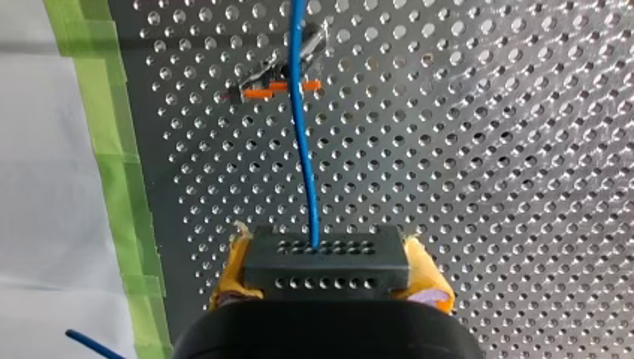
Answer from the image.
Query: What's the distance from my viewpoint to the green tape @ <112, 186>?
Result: 40.3 cm.
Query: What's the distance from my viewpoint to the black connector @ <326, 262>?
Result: 11.2 cm.
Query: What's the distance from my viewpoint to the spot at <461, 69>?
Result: 32.6 cm.
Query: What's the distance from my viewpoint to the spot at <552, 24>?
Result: 30.7 cm.
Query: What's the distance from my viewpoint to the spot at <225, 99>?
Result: 35.6 cm.
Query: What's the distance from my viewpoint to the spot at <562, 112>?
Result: 33.3 cm.
